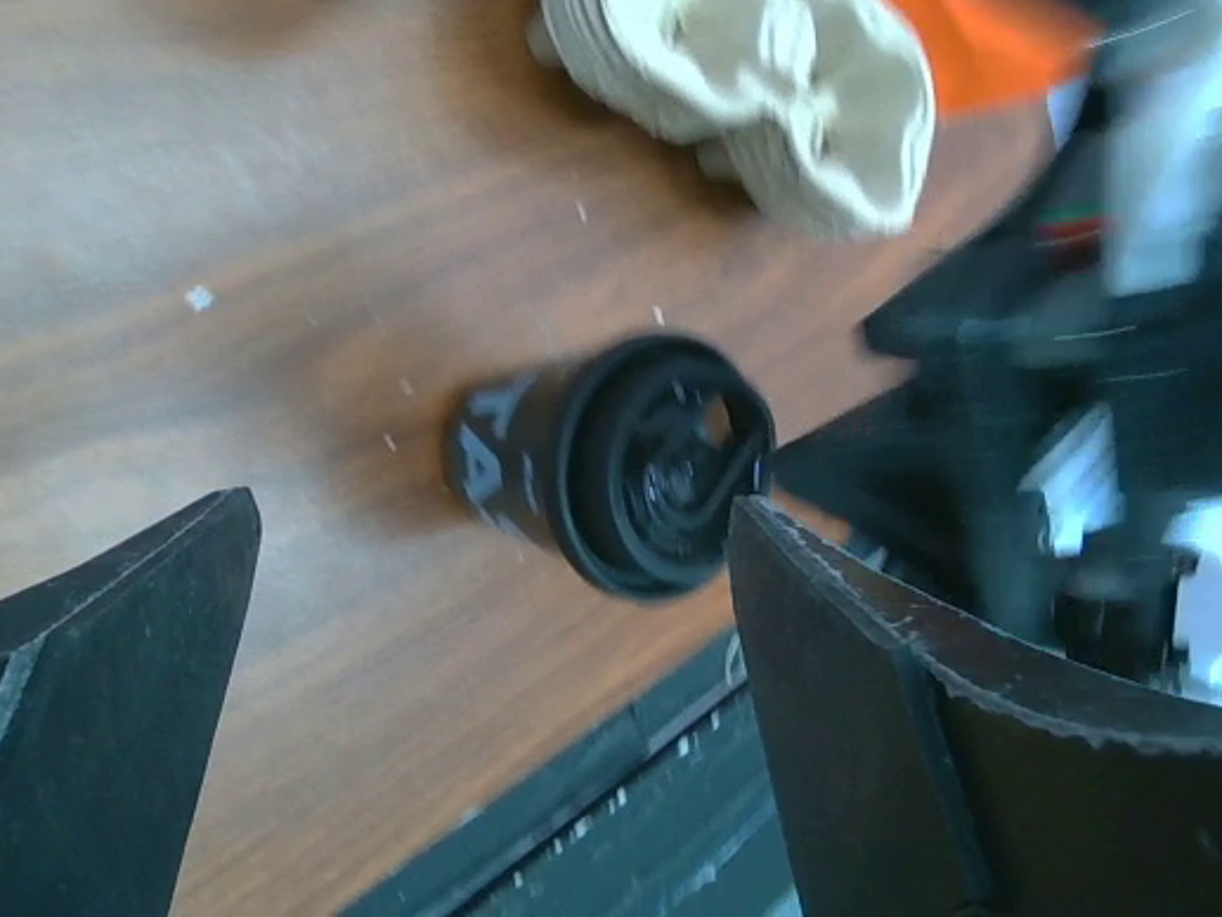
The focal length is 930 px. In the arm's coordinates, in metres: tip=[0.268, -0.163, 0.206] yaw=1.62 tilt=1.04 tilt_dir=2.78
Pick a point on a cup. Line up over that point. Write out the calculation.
Cup: at (611, 457)
Spot straight below the gripper: (174, 463)
Gap right in the image ~ 0.097 m
Gap up in the image ~ 0.004 m
Image right, in the arm's axes = (cos(yaw), sin(yaw)) = (cos(1.62), sin(1.62)) = (-0.049, 0.999)
Image up, in the arm's axes = (-sin(yaw), cos(yaw)) = (-0.999, -0.049)
Move = gap right * image right + gap up * image up = 0.097 * (-0.049, 0.999) + 0.004 * (-0.999, -0.049) = (-0.009, 0.097) m
New position = tip + move = (0.268, -0.163) + (-0.009, 0.097) = (0.259, -0.066) m
Distance to move = sqrt((-0.009)**2 + 0.097**2) = 0.097 m
Already lined up (within 0.02 m)? 0.097 >= 0.02, so no
